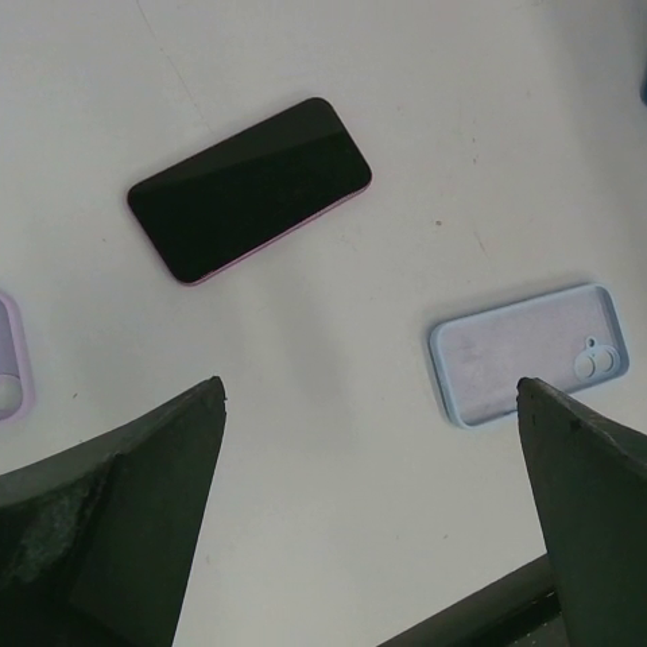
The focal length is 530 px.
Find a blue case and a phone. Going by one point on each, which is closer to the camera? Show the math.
Blue case: pixel (561, 337), depth ≈ 39.0 cm
Phone: pixel (237, 196), depth ≈ 33.6 cm
Depths: 33.6 < 39.0
Closer to the camera: phone
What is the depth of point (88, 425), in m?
0.303
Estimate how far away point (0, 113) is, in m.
0.307
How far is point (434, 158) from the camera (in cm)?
37.8
